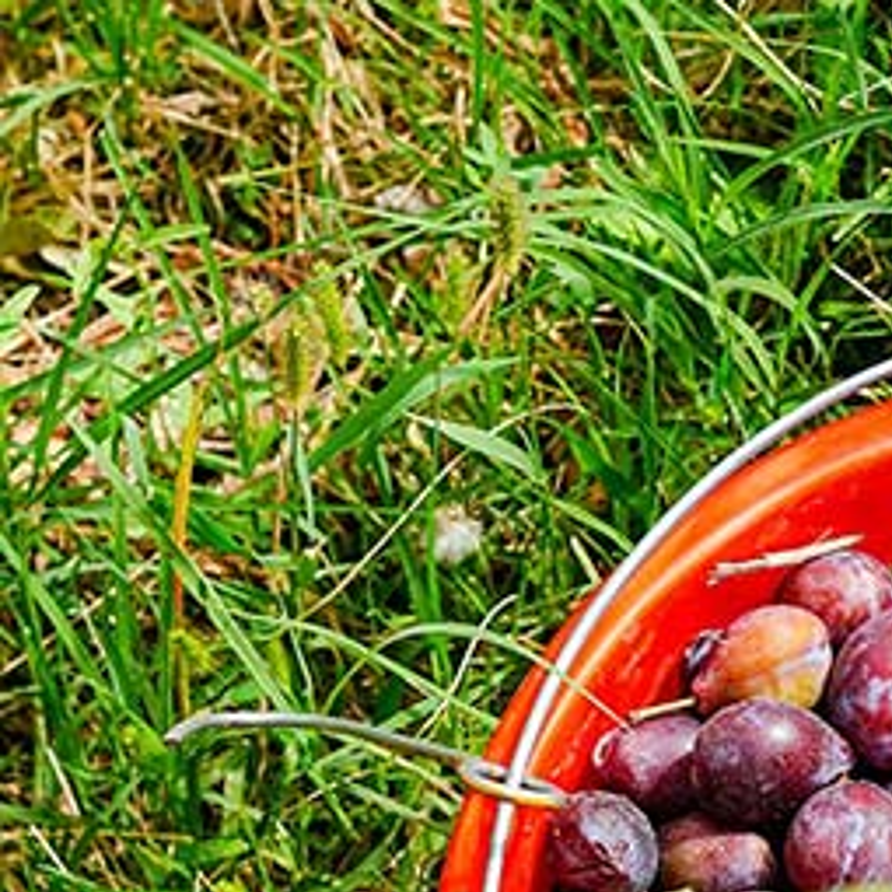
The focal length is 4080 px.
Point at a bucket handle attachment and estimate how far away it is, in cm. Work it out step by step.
Position in the image: (386, 743)
Endpoints: (187, 718), (564, 792)
Size in pixels = √((564 - 187)² + (792 - 718)²) = 384 px
Real size ≈ 9.5 cm
Distance = focal length × real size / size in pixels = 4080 × 9.5 / 384 = 100.9 cm
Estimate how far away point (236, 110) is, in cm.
130.3
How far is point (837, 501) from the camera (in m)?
1.080
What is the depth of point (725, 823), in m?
1.027
